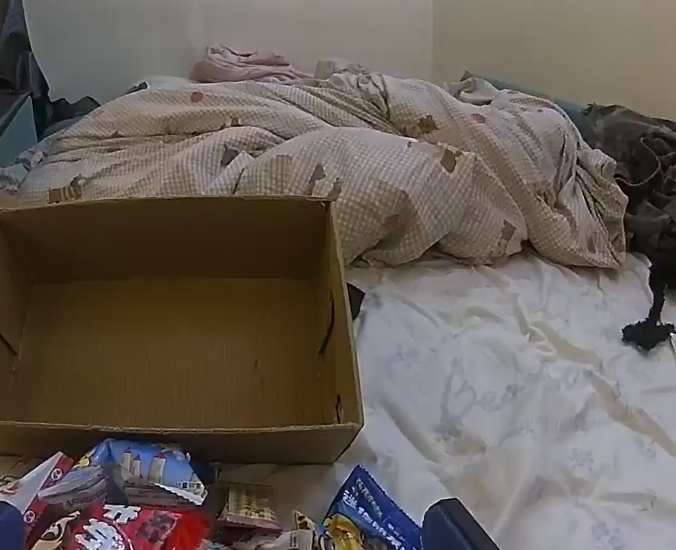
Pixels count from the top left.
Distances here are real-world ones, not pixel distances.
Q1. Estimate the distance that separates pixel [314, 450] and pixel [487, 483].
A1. 13.1 centimetres

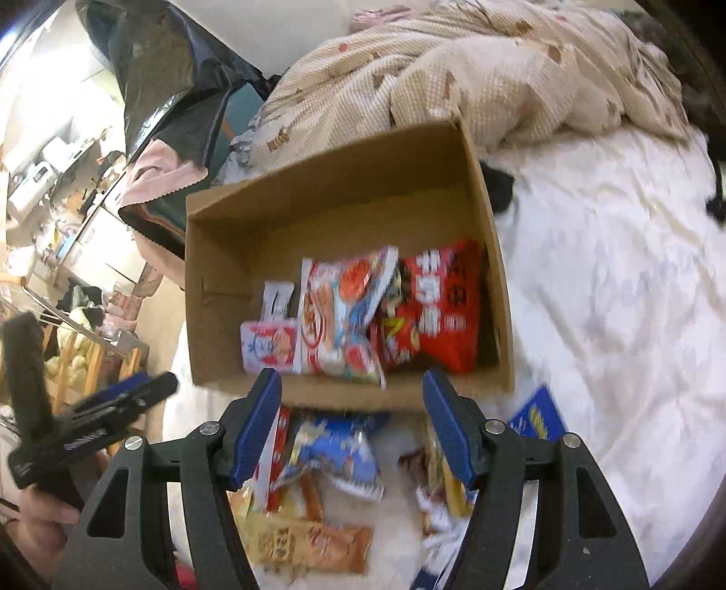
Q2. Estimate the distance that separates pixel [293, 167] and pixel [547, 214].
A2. 26.4 centimetres

